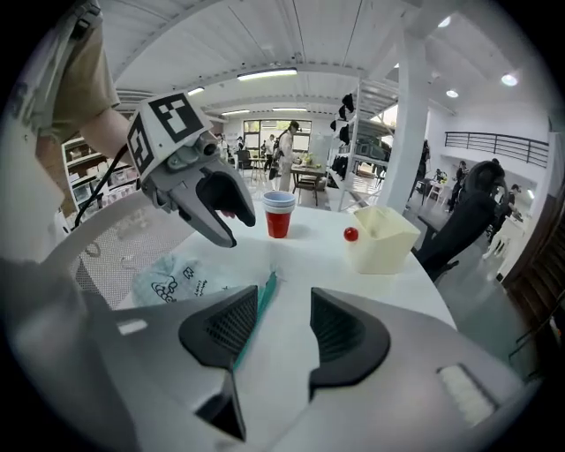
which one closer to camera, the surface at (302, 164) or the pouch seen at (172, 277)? The pouch seen at (172, 277).
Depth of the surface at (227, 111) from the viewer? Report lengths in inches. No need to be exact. Roughly 153in.
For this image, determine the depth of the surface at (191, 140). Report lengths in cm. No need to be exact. Roughly 11cm from the viewpoint.
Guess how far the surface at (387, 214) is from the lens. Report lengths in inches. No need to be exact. Depth: 10in.
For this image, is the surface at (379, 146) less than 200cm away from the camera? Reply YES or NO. YES
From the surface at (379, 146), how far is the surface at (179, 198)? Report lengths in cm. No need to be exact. Best guess: 172cm.
